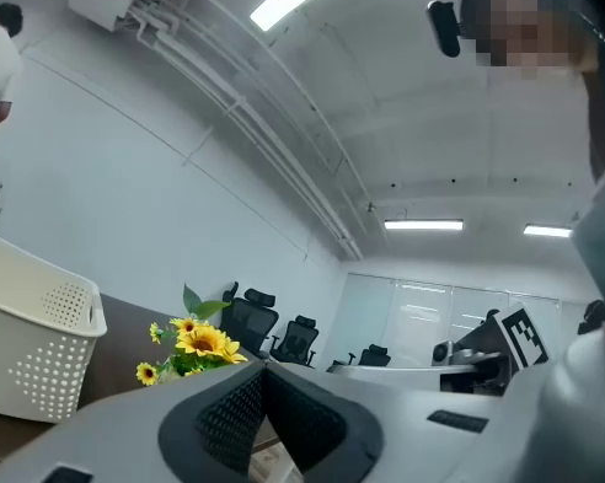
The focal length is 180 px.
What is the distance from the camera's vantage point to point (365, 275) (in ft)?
12.908

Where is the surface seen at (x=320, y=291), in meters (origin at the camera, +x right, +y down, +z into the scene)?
(0.379, 1.016, 3.698)

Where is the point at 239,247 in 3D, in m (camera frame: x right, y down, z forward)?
(-0.795, 0.068, 2.247)

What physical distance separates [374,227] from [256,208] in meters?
2.987

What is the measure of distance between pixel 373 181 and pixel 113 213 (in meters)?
3.911

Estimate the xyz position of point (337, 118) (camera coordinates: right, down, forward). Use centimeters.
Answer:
(57.0, -184.7, 261.4)

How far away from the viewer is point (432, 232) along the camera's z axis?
3702mm

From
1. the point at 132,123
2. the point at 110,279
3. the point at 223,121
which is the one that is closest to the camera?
the point at 110,279

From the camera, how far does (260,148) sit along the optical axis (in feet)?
6.977

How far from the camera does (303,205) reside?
3.343 meters

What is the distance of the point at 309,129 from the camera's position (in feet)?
9.358

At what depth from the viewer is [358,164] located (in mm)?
3264

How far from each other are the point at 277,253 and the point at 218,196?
1.208 meters

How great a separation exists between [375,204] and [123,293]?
13.214 ft

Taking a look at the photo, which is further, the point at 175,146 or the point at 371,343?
the point at 371,343

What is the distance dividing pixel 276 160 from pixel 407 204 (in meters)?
2.681

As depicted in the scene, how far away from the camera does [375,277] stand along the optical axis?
3824mm

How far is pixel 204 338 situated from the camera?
0.824ft

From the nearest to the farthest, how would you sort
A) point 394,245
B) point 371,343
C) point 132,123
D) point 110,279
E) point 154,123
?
1. point 110,279
2. point 132,123
3. point 154,123
4. point 371,343
5. point 394,245

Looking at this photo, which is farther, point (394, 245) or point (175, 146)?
point (394, 245)

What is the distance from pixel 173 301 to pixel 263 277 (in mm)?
1253

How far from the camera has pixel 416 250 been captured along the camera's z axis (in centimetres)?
369.8

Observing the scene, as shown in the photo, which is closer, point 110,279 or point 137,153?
point 110,279
